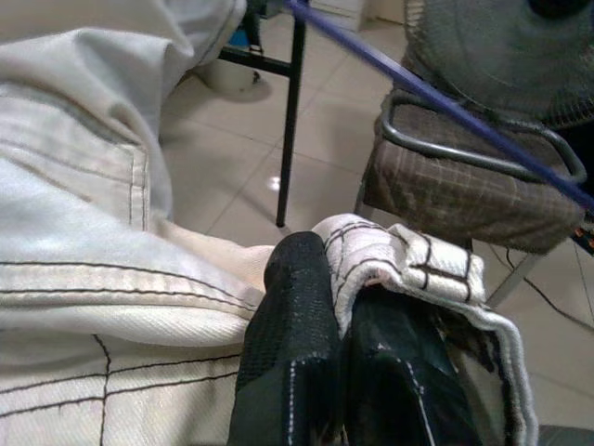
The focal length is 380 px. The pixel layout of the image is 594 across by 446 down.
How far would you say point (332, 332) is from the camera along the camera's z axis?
6.0 cm

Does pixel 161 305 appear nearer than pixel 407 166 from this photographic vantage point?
Yes

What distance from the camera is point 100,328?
0.082 m

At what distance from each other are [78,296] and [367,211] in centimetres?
74.4

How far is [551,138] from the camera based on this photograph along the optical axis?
78.1cm

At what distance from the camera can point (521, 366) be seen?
66 millimetres

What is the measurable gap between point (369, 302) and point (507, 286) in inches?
38.10

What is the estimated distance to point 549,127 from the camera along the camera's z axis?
0.804m

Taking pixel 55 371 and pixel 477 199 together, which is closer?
pixel 55 371

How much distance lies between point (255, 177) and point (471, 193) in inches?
25.57

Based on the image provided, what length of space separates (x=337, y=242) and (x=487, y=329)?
0.033 m

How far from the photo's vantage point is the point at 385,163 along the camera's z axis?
2.366 feet

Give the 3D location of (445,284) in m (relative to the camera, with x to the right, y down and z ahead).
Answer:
(0.025, 0.010, 0.063)

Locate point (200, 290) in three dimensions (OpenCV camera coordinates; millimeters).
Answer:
(-23, 16, 92)

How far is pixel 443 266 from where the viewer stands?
0.211 ft

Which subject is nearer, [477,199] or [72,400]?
[72,400]

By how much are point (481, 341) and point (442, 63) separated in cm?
85.2

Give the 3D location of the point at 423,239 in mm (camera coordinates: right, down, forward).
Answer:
(23, 2, 70)

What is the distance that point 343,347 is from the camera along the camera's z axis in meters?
0.063

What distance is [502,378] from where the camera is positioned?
0.068 m

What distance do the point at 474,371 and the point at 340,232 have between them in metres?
0.038
